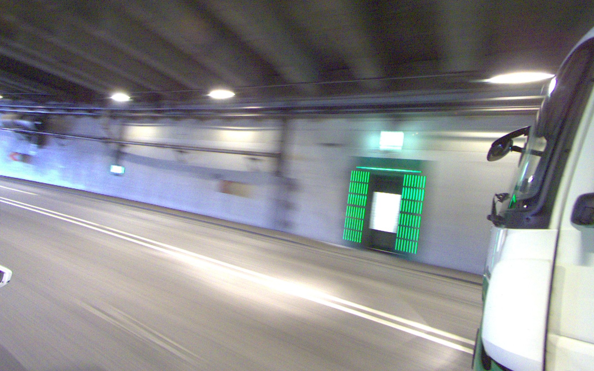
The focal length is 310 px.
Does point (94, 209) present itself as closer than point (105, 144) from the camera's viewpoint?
Yes

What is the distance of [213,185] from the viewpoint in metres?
12.5

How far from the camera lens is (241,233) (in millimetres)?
9497

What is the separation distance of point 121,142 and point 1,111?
11479 mm

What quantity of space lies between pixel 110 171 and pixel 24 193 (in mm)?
3627

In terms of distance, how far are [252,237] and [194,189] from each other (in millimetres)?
5237

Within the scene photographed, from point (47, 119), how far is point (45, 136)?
101cm

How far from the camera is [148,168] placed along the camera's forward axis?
14.5m

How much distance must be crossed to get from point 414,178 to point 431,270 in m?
2.50

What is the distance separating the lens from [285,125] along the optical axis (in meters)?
11.3

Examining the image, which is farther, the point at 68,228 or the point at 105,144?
the point at 105,144

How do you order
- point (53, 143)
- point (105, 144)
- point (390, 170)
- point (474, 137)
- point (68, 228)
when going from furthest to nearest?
point (53, 143), point (105, 144), point (390, 170), point (474, 137), point (68, 228)

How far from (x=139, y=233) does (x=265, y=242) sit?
3173mm

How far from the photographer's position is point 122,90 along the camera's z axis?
43.4 feet

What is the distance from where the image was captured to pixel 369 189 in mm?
9768

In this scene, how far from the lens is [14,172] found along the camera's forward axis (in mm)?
18874

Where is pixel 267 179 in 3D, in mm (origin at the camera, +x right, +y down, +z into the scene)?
(-1140, -517, 11264)

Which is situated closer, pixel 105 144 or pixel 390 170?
pixel 390 170

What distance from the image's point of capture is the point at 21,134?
18147 mm

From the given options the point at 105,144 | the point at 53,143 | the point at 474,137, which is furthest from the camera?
the point at 53,143

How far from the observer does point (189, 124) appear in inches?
529

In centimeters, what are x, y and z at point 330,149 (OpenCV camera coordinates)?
(105, -142, 1007)

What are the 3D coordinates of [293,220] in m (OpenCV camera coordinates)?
(-0.19, 0.91, 10.57)
